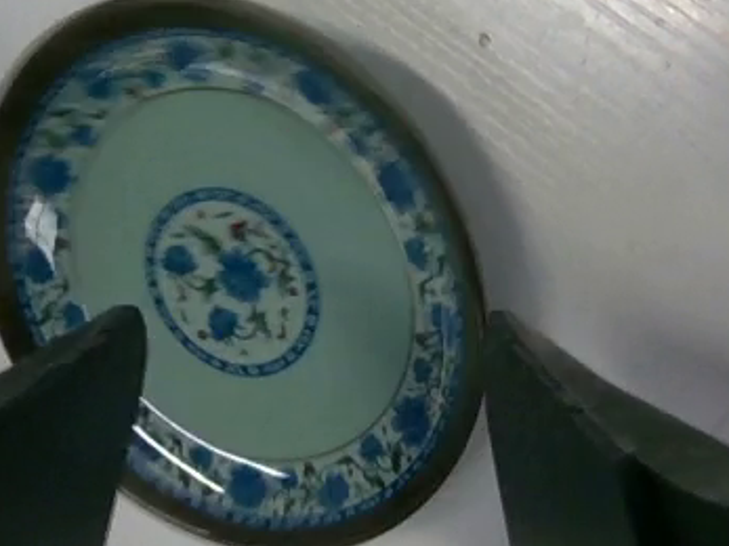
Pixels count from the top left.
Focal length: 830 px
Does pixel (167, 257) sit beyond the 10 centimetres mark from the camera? Yes.
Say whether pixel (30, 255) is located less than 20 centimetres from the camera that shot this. No.
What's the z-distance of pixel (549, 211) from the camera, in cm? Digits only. 18.7
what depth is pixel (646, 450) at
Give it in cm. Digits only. 8.5
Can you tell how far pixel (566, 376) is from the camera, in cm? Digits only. 10.9
